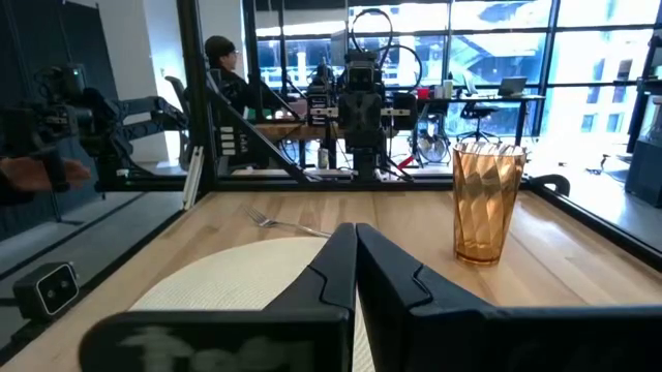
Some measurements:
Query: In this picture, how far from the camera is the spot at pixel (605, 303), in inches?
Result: 14.8 in
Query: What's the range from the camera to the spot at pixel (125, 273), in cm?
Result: 45.8 cm
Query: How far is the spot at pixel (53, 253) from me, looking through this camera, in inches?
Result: 87.0 in
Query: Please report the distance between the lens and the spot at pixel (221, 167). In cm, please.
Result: 79.7 cm
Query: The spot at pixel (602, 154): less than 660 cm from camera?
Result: yep
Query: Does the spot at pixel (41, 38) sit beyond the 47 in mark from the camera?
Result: yep
